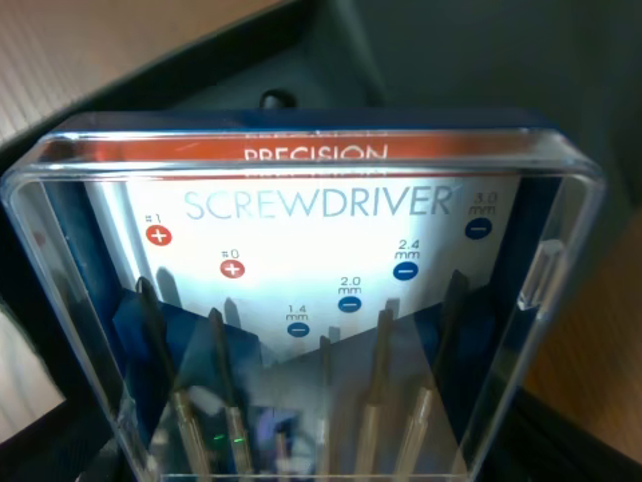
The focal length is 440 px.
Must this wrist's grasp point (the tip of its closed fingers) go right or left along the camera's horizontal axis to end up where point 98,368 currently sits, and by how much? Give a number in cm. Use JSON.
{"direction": "left", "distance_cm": 2.8}

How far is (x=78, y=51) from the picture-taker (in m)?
0.23

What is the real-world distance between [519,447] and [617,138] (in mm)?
305

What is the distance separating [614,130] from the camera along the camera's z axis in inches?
11.83

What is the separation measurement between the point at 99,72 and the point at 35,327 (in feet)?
0.46

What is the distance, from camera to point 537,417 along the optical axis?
69mm

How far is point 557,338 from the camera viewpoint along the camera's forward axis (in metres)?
0.32

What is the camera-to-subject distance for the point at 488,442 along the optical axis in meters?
0.07

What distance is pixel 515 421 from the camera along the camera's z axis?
7.1 centimetres

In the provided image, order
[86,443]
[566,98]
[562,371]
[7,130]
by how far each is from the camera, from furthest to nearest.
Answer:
1. [562,371]
2. [566,98]
3. [7,130]
4. [86,443]

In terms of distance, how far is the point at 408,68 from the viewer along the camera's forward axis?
26.5 centimetres

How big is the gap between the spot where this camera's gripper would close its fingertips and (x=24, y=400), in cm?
24.9

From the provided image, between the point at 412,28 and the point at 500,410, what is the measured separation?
0.24m

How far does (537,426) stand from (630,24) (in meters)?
0.32

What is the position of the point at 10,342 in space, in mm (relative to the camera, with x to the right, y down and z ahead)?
(-187, 61, 249)

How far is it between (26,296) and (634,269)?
385 millimetres

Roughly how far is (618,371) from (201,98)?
35.8 cm

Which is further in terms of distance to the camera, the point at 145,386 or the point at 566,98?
the point at 566,98

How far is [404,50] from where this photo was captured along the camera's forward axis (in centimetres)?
26.3

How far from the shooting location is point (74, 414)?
67mm

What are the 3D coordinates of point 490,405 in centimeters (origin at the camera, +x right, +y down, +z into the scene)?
(2.7, 2.6, 7.0)

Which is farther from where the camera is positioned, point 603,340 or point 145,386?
point 603,340

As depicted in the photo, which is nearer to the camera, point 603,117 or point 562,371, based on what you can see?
point 603,117

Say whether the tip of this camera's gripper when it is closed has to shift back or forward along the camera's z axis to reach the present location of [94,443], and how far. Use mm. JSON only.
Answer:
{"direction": "back", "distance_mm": 25}

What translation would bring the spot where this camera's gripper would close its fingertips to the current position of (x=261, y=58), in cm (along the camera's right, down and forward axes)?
(-2.8, -13.5, 14.3)

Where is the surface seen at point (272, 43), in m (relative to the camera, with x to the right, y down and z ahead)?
(-0.025, -0.102, 0.221)

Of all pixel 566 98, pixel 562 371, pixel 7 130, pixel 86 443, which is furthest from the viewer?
pixel 562 371
